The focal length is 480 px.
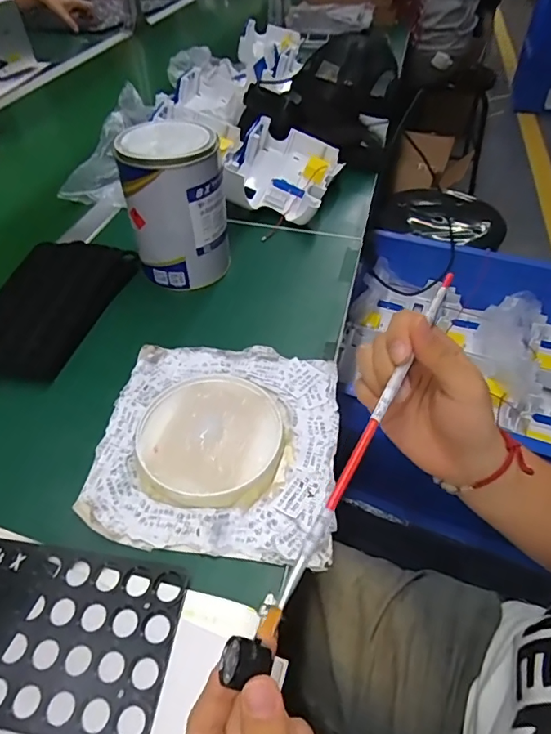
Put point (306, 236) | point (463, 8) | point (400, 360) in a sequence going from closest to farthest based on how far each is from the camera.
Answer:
point (400, 360) < point (306, 236) < point (463, 8)

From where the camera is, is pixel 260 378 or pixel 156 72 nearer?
pixel 260 378

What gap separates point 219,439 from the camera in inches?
15.73

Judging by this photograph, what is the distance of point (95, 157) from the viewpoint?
67.1cm

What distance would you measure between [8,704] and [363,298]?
0.717m

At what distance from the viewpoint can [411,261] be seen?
0.913 metres

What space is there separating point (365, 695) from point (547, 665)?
21.9cm

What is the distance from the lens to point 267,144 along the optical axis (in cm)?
74.0

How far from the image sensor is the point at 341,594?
49.4 cm

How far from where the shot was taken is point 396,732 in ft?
1.403

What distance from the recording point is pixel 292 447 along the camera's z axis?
40.6cm

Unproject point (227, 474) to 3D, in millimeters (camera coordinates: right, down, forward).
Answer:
(-38, 84, 377)

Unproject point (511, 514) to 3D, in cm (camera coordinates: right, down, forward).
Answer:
(16.4, 10.2, 34.1)

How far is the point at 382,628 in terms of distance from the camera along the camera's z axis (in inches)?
18.48

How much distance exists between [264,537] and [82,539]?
0.429ft

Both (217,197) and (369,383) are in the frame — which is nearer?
(369,383)

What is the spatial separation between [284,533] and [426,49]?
1953 millimetres

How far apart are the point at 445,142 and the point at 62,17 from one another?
131.6cm

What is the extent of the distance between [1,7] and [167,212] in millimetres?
962

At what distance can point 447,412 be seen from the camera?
0.304 m

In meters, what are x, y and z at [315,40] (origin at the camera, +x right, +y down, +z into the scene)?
(0.104, -0.857, 1.229)

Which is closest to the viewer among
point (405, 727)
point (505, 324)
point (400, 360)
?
point (400, 360)

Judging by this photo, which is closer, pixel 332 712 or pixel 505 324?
pixel 332 712
